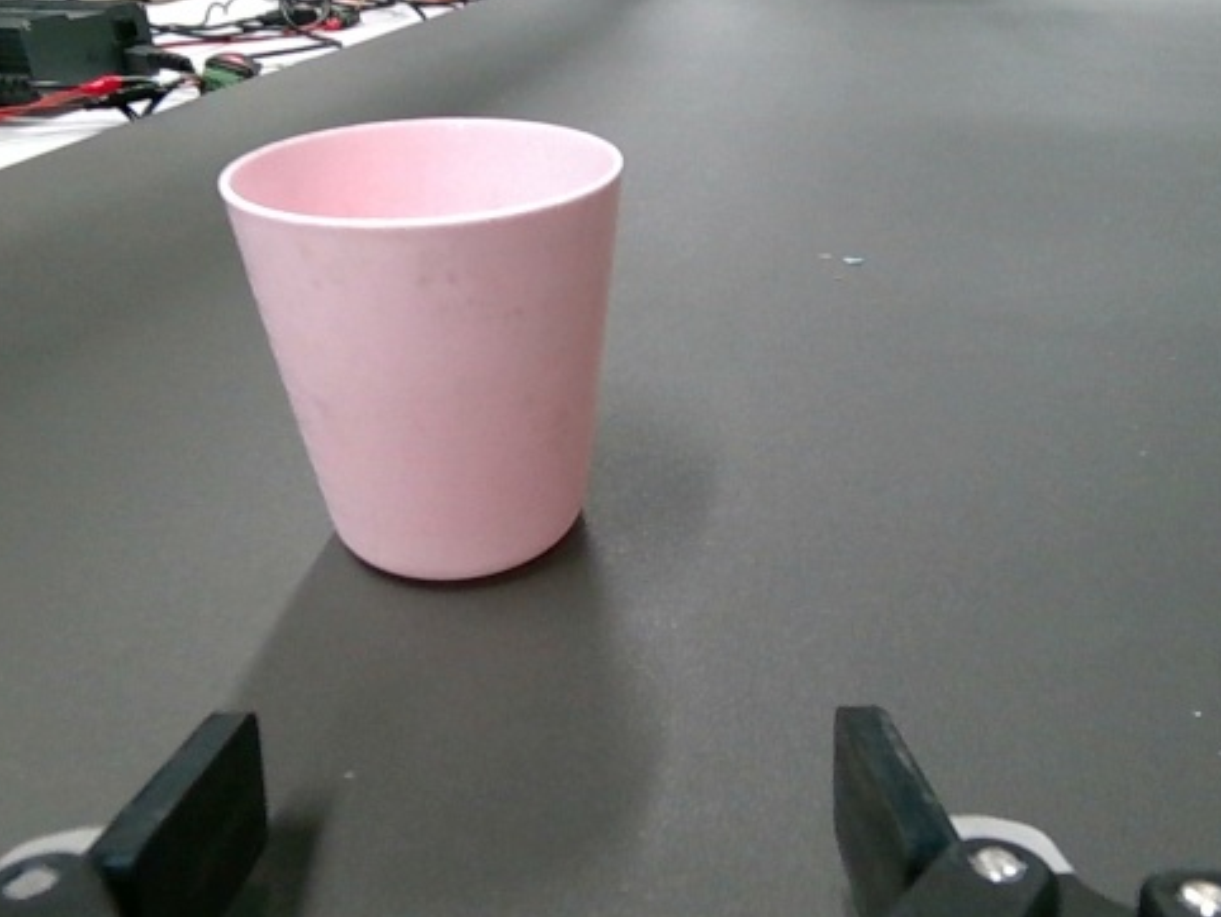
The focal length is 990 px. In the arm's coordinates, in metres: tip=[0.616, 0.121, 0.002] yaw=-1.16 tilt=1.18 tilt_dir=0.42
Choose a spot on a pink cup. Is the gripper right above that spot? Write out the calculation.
Pink cup: at (431, 257)
Spot straight below the gripper: (554, 777)
Offset right in the picture ≈ -0.017 m
Offset up in the picture ≈ 0.038 m
Picture right, in the arm's axes = (cos(yaw), sin(yaw)) = (cos(-1.16), sin(-1.16)) = (0.399, -0.917)
Picture up, in the arm's axes = (-sin(yaw), cos(yaw)) = (0.917, 0.399)
Move = offset right * picture right + offset up * picture up = -0.017 * (0.399, -0.917) + 0.038 * (0.917, 0.399) = (0.028, 0.031) m
New position = tip + move = (0.616, 0.121) + (0.028, 0.031) = (0.644, 0.152) m
Length of the move = sqrt(0.028^2 + 0.031^2) = 0.042 m
Lined up (within 0.02 m)? 0.042 >= 0.02, so no
